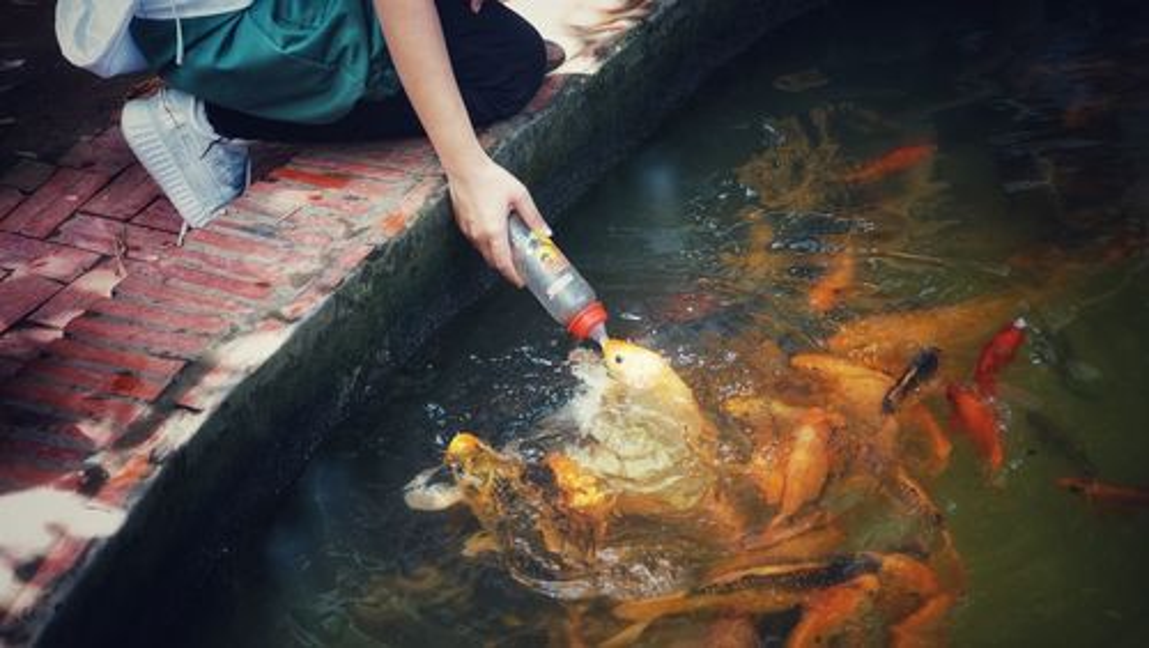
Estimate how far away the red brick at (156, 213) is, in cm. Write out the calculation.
Endpoints: (134, 223), (165, 197)
Real span: about 13.3 cm
Span in the image = sqrt((165 - 134)^2 + (223 - 197)^2) = 40 px
Focal length: about 1050 px
Distance from the camera = focal length * real span / span in the image = 1050 * 13.3 / 40 = 349.1 cm
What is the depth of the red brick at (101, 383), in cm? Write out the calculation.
Endpoints: (24, 368), (162, 390)
Real span: about 33.8 cm
Span in the image = sqrt((162 - 24)^2 + (390 - 368)^2) = 140 px
Distance from the camera = focal length * real span / span in the image = 1050 * 33.8 / 140 = 253.5 cm
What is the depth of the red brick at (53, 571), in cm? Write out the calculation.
Endpoints: (10, 611), (92, 534)
Real span: about 22.6 cm
Span in the image = sqrt((92 - 10)^2 + (611 - 534)^2) = 112 px
Distance from the camera = focal length * real span / span in the image = 1050 * 22.6 / 112 = 211.9 cm
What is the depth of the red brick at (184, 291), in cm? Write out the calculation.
Endpoints: (119, 284), (253, 302)
Real span: about 36.2 cm
Span in the image = sqrt((253 - 119)^2 + (302 - 284)^2) = 135 px
Distance from the camera = focal length * real span / span in the image = 1050 * 36.2 / 135 = 281.6 cm
